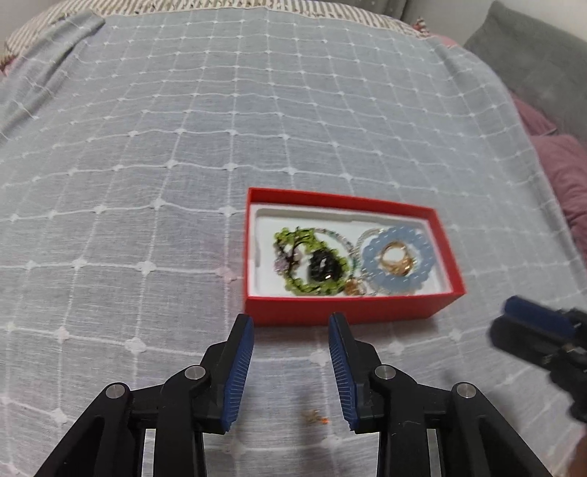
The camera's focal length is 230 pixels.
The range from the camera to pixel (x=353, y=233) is 22.6 centimeters.
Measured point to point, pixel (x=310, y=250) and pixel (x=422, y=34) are 91.4 centimeters apart.
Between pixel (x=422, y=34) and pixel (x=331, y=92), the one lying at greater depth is pixel (x=422, y=34).
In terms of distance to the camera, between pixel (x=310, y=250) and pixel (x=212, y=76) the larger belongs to pixel (x=212, y=76).
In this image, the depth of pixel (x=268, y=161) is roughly 31.8 centimeters.
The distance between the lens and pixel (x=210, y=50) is 49.9 centimeters.
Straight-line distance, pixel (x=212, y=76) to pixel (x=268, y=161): 30.8 centimeters.
